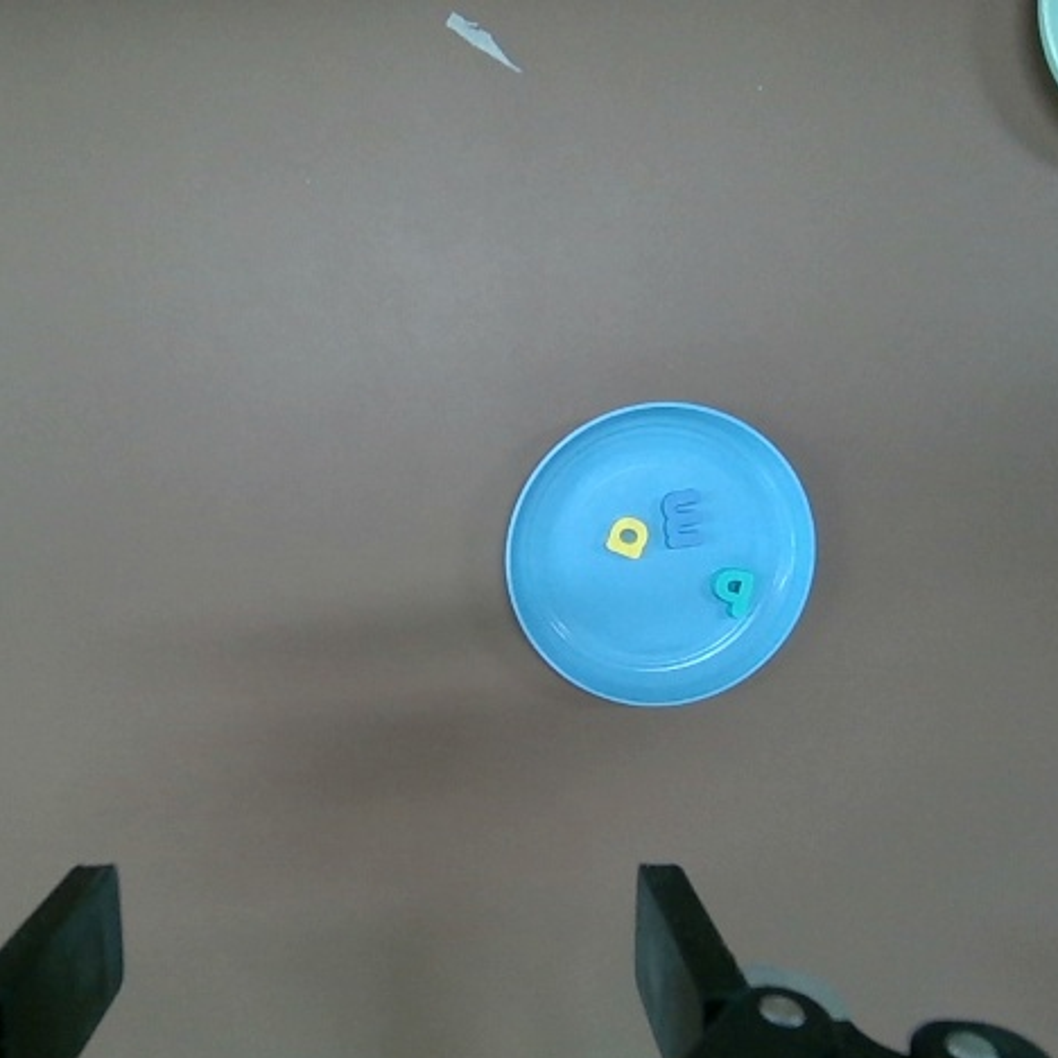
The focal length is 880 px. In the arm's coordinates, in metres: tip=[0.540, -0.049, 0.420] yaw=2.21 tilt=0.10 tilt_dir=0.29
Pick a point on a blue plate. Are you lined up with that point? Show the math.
Blue plate: pixel (663, 536)
Going straight down, the gripper lands at: (443, 528)
Error right in the image ≈ 0.144 m
Error up in the image ≈ -0.007 m
Image right, in the arm's axes = (cos(yaw), sin(yaw)) = (cos(2.21), sin(2.21)) = (-0.597, 0.803)
Image up, in the arm's axes = (-sin(yaw), cos(yaw)) = (-0.803, -0.597)
Move = error right · image right + error up · image up = 0.144 · (-0.597, 0.803) + (-0.007) · (-0.803, -0.597) = (-0.080, 0.120) m
New position = tip + move = (0.540, -0.049) + (-0.080, 0.120) = (0.460, 0.071) m
Distance to move = √((-0.080)² + 0.120²) = 0.144 m
Lined up (within 0.02 m)? 0.144 ≥ 0.02, so no
